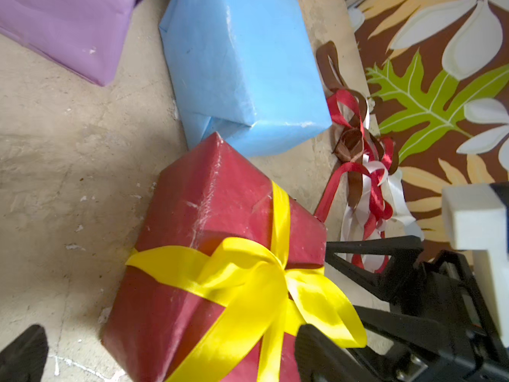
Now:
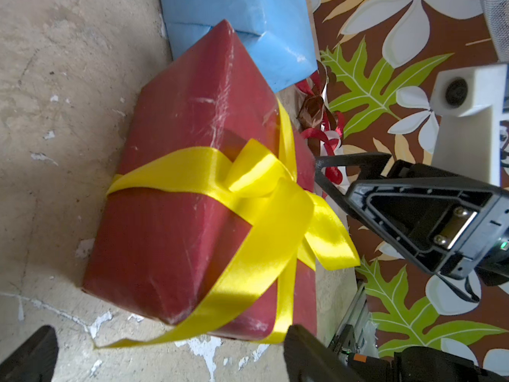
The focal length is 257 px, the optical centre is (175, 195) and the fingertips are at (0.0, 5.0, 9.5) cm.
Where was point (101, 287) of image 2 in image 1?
[111, 351]
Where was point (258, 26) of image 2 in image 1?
[249, 118]
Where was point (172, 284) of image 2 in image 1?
[150, 361]
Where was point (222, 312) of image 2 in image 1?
out of view
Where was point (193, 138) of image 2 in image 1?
[178, 237]
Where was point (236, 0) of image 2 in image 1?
[229, 97]
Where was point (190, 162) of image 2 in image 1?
[172, 260]
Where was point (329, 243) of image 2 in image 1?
[326, 322]
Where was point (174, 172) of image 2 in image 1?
[161, 265]
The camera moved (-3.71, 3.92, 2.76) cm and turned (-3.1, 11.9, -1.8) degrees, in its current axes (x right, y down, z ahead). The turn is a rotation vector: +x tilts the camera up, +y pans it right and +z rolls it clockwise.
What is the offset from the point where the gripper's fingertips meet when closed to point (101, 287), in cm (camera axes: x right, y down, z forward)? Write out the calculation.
Same point in image 1: (111, 351)
Lens distortion: small, but non-square pixels can throw off triangulation
Depth by eye: about 12.3 cm
Right of the camera: about -3.5 cm
Down from the camera: about 4.1 cm
From the fingertips = (right, down, depth) - fingertips = (-3.5, 4.1, 12.3) - (0.0, 5.0, 9.5) = (-3.5, -0.9, 2.8) cm
Would the fingertips close on that exact spot? no
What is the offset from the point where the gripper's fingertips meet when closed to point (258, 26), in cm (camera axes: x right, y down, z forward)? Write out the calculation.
Same point in image 1: (249, 118)
Lens distortion: small
Without the rotation = (249, 118) rotated by (3.1, -11.9, 1.8) degrees = (197, 107)
Disparity in y = 107 - 26 = 81 px
Pixels from centre = 107 - 195 = -88 px
Depth = (focal length * move down - pixels from centre * move ahead) / disparity = (257 * 3.92 - (-88) * 2.76) / 81 = (1007.44 - (-242.88)) / 81 = 1250.32 / 81 = 15.4 cm
Right of the camera: about 5.0 cm
Down from the camera: about -9.5 cm
From the fingertips = (right, down, depth) - fingertips = (5.0, -9.5, 15.4) - (0.0, 5.0, 9.5) = (5.0, -14.5, 5.9) cm
Would the fingertips close on that exact spot? no
